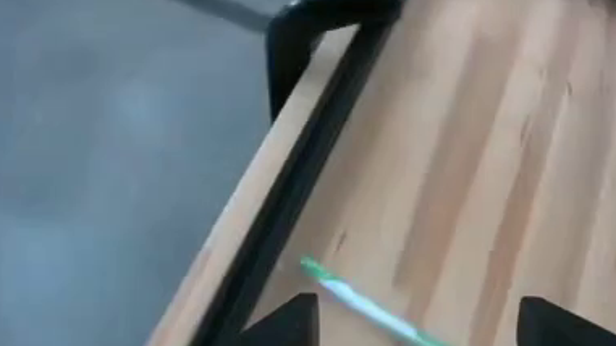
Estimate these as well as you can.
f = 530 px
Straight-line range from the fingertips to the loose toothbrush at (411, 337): 19.5 centimetres.
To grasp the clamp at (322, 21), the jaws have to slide left.
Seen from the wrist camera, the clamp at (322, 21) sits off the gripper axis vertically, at 7.1 centimetres up.
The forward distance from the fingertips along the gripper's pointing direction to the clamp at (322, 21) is 28.0 centimetres.
